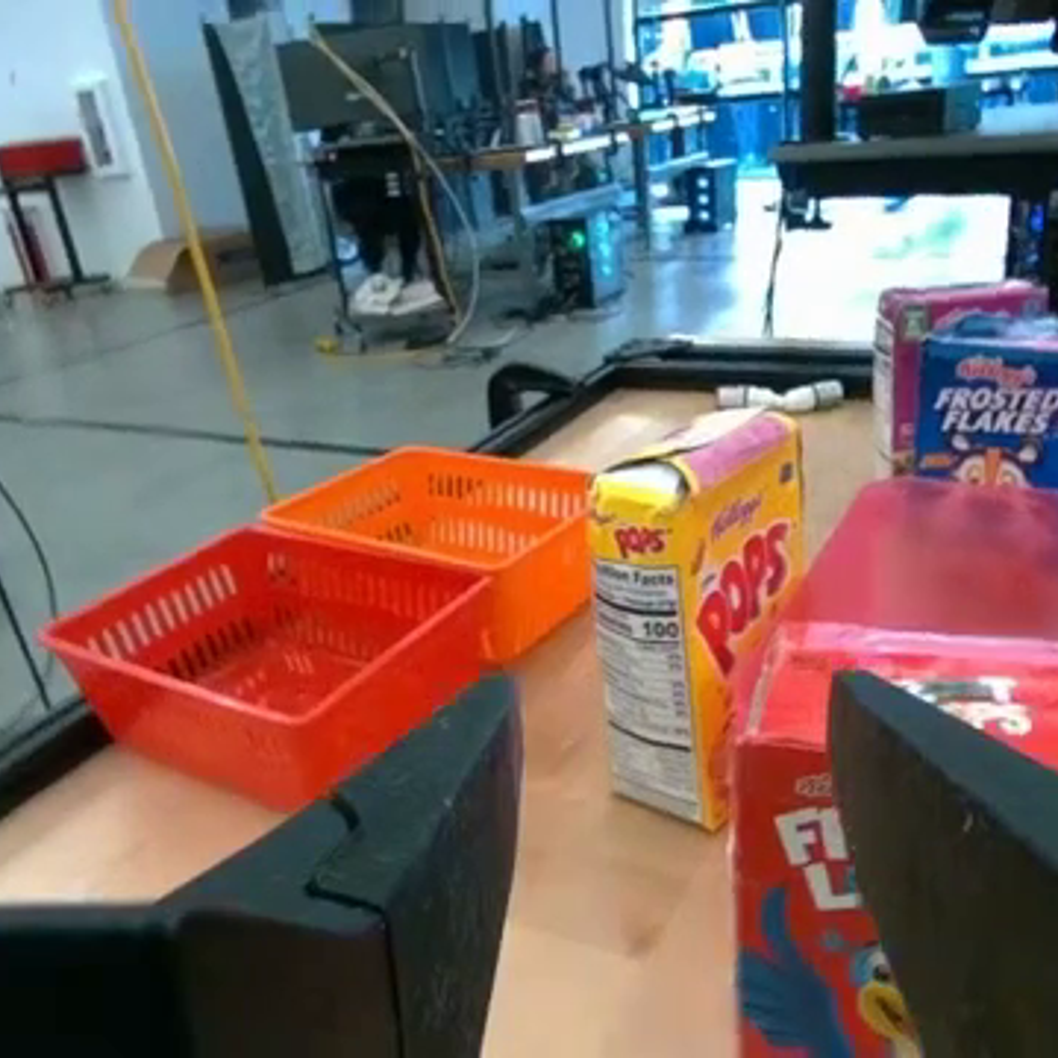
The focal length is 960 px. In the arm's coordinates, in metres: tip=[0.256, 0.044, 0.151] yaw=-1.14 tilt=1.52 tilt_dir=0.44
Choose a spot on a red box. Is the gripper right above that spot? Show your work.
Red box: pixel (803, 889)
Where the gripper would land: below the image
Error right in the image: about 0.026 m
Error up in the image: about 0.049 m
Image right, in the arm's axes = (cos(yaw), sin(yaw)) = (cos(-1.14), sin(-1.14)) = (0.418, -0.909)
Image up, in the arm's axes = (-sin(yaw), cos(yaw)) = (0.909, 0.418)
Move = error right * image right + error up * image up = 0.026 * (0.418, -0.909) + 0.049 * (0.909, 0.418) = (0.055, -0.003) m
Goal = tip + move = (0.256, 0.044) + (0.055, -0.003) = (0.311, 0.041) m
Length of the move = sqrt(0.055^2 + (-0.003)^2) = 0.055 m
Lined up (within 0.02 m)? 0.055 >= 0.02, so no
